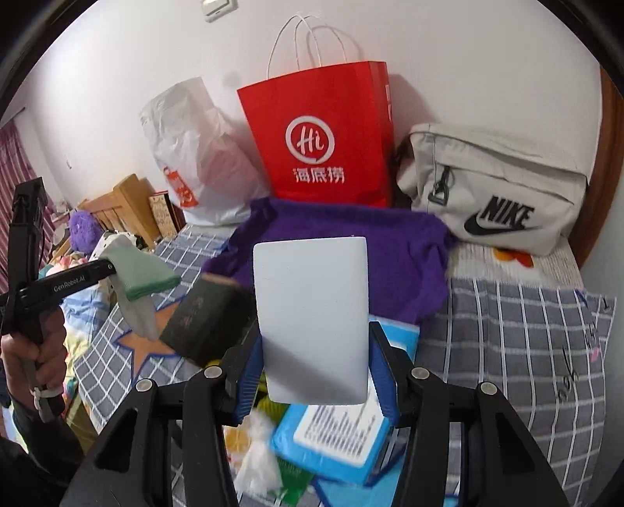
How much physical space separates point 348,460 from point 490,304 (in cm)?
25.9

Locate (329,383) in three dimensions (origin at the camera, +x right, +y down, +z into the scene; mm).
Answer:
(6, 52, 97)

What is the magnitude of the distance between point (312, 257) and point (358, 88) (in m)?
0.291

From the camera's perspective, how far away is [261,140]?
38.1 cm

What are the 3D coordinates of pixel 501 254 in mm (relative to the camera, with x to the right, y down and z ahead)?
(303, -19, 309)

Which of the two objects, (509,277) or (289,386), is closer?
(289,386)

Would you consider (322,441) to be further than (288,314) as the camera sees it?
Yes

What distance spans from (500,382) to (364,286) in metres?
0.240

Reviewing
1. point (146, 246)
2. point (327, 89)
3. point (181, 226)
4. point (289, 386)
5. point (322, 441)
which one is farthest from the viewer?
point (146, 246)

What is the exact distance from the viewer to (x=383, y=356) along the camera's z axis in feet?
0.277

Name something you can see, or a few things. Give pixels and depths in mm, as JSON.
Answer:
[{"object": "grey bag", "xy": [495, 187], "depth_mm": 260}, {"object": "white sponge", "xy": [312, 320], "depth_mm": 99}, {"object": "bed", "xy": [507, 332], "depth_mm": 228}, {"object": "blue tissue pack", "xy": [332, 441], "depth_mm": 157}]

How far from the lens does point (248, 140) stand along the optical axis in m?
0.500

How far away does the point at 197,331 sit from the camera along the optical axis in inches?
9.90

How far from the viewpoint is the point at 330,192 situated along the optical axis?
409 millimetres

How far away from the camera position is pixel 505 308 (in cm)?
24.9

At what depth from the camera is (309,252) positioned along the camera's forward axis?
102mm

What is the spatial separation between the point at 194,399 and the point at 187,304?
266mm

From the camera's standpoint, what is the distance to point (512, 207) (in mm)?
258
